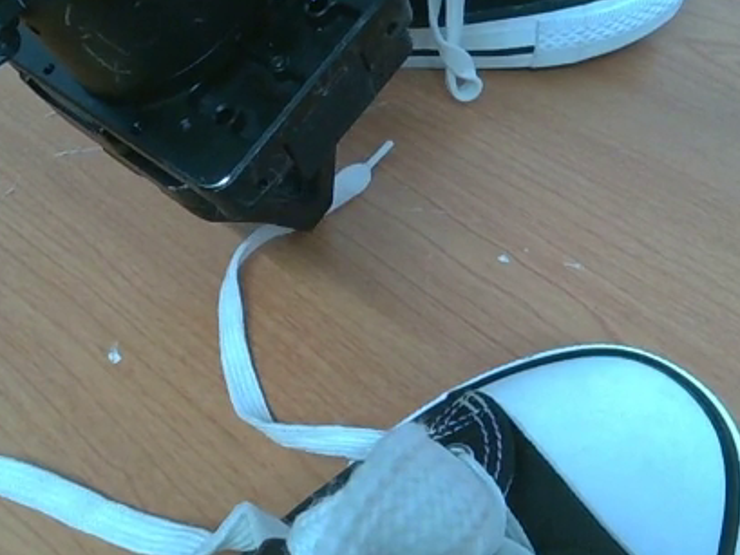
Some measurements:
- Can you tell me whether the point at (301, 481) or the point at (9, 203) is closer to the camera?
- the point at (301, 481)
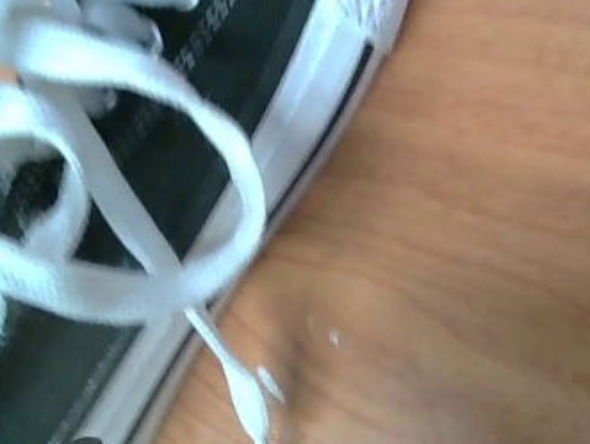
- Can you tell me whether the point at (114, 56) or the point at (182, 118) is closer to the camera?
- the point at (114, 56)
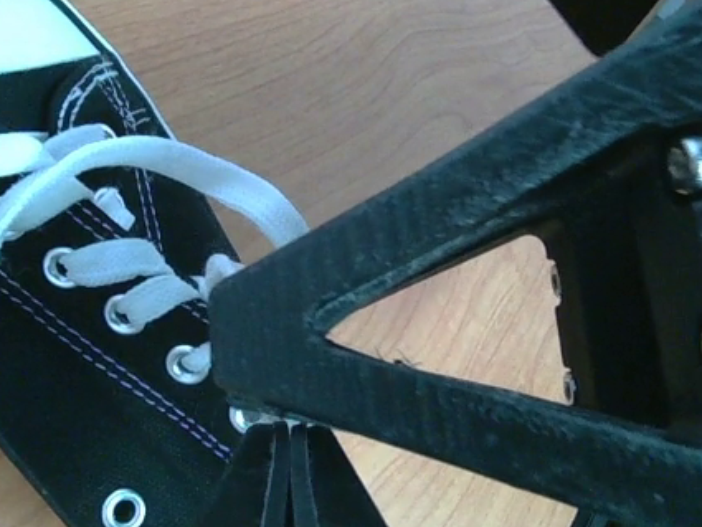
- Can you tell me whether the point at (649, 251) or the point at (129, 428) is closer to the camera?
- the point at (649, 251)
